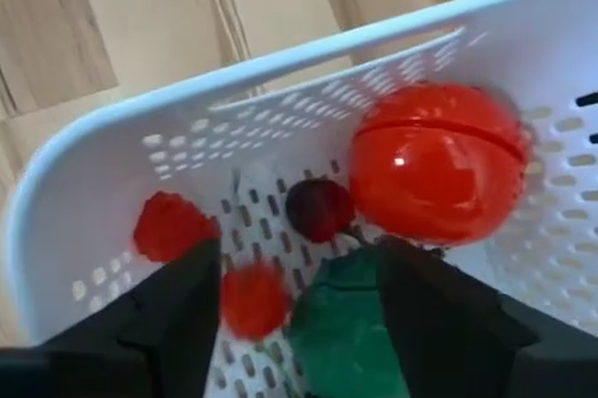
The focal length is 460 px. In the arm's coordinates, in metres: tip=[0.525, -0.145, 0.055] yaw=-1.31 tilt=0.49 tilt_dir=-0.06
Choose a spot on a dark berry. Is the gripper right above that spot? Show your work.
Dark berry: pixel (315, 208)
Going straight down, the gripper lands at: (268, 249)
Offset right in the picture ≈ 0.014 m
Offset up in the picture ≈ 0.015 m
Picture right, in the arm's axes = (cos(yaw), sin(yaw)) = (cos(-1.31), sin(-1.31)) = (0.258, -0.966)
Picture up, in the arm's axes = (-sin(yaw), cos(yaw)) = (0.966, 0.258)
Move = offset right × picture right + offset up × picture up = 0.014 × (0.258, -0.966) + 0.015 × (0.966, 0.258) = (0.018, -0.010) m
New position = tip + move = (0.525, -0.145) + (0.018, -0.010) = (0.543, -0.155) m
Length of the move = √(0.018² + (-0.010)²) = 0.021 m
Lined up (within 0.02 m)? 0.021 ≥ 0.02, so no
